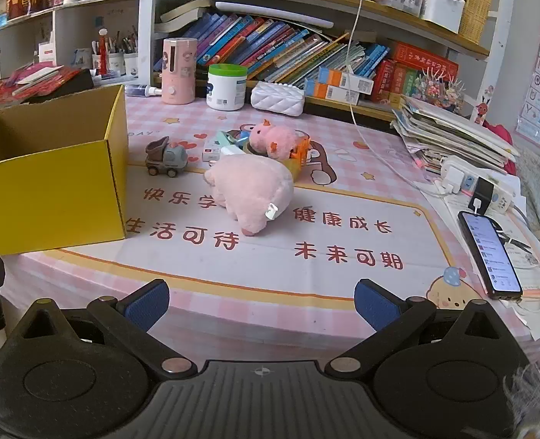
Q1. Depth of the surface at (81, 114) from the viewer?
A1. 34.7 cm

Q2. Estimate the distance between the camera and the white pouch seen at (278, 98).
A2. 61.1 cm

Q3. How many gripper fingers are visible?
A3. Two gripper fingers

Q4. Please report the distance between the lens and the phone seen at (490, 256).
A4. 31.7 cm

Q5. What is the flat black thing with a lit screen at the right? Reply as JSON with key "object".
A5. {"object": "phone"}

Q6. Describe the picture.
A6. A black two-fingered gripper faces a pink and cream patterned table with a yellow box, a pink plush toy, other small toys and a phone, with a row of books and containers behind.

